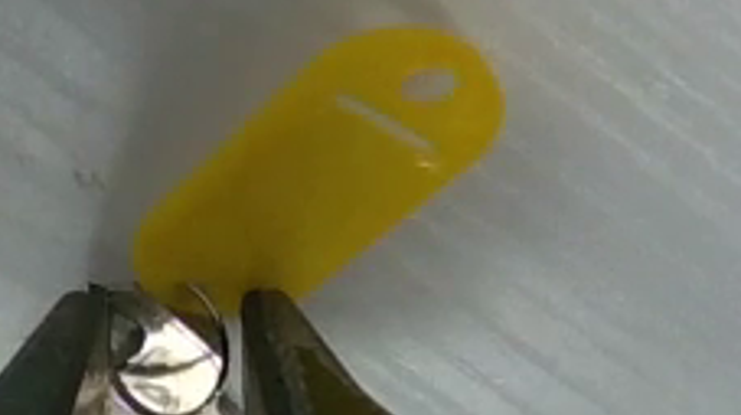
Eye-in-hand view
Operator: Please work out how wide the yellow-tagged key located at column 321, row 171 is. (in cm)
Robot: 2.0 cm
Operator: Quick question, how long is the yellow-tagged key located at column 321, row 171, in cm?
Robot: 4.7 cm
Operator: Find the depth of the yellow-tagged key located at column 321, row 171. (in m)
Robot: 0.143 m
